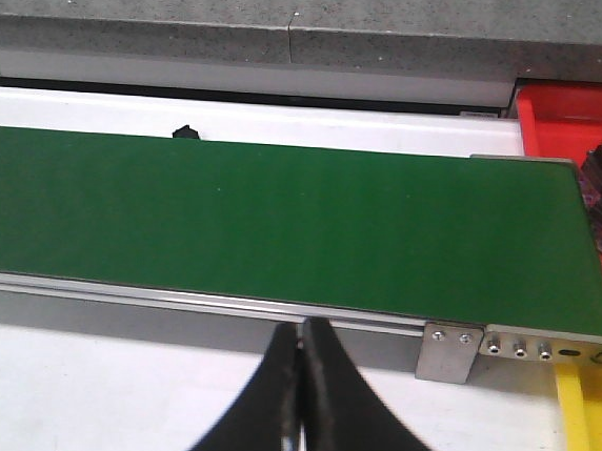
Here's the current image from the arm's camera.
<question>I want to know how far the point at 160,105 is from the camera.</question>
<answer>The camera is 0.583m from the point at 160,105.</answer>
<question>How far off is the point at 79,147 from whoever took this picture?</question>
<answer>The point at 79,147 sits about 0.425m away.</answer>
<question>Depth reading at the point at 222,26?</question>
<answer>I'd say 0.502m.</answer>
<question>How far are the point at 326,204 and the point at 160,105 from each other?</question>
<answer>Close to 0.302m.</answer>
